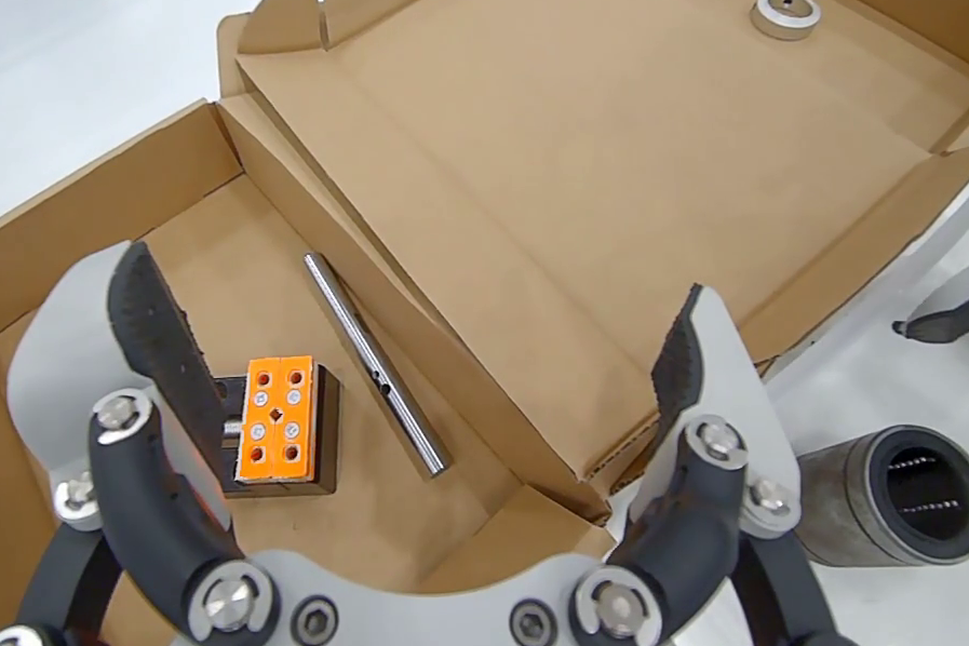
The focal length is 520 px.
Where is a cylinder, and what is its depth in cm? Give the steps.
Pixel: (897, 495)
Endpoints: (890, 427), (894, 565)
Apparent size = sqrt((894 - 890)^2 + (565 - 427)^2) = 138 px
True size: about 5.1 cm
Distance = focal length * true size / apparent size = 520 * 5.1 / 138 = 19.2 cm
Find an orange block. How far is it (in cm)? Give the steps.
Pixel: (278, 419)
Endpoints: (276, 358), (276, 481)
Apparent size = 481 - 358 = 123 px
True size: about 5.6 cm
Distance = focal length * true size / apparent size = 520 * 5.6 / 123 = 23.7 cm
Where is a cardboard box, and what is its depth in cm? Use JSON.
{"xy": [561, 122], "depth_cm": 30.3}
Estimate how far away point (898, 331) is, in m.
0.280
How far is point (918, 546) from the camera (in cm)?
17.2
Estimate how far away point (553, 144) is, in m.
0.297
